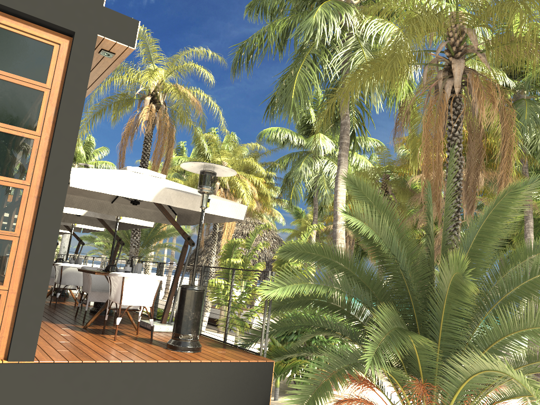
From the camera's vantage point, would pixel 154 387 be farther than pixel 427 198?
No

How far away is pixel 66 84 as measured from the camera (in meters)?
4.25

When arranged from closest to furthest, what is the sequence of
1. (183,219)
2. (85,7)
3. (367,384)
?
1. (85,7)
2. (367,384)
3. (183,219)

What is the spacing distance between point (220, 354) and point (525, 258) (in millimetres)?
4426

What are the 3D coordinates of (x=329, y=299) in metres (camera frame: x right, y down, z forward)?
(0.92, 1.65, 7.29)

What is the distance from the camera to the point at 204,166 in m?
5.79

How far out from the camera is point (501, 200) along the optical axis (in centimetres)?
529

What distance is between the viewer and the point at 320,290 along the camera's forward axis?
18.8 ft

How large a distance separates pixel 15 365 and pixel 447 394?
15.6 feet

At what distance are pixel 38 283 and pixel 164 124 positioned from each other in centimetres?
1668

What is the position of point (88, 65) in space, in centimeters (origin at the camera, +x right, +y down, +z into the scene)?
(-170, -120, 438)

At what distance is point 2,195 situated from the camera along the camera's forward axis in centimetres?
396

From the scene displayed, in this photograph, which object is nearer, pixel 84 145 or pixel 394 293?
pixel 394 293

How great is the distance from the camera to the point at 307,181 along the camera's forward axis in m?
33.8

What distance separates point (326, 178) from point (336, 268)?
23.3 metres

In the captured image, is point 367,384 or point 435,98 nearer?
point 367,384

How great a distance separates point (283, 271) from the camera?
44.6 ft

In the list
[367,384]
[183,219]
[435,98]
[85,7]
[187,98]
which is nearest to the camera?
[85,7]

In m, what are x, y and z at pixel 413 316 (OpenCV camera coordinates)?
(1.97, 1.69, 6.43)

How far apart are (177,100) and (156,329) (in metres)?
13.6

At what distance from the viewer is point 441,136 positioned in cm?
826

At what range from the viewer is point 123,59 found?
193 inches

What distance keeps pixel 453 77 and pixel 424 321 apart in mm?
4849
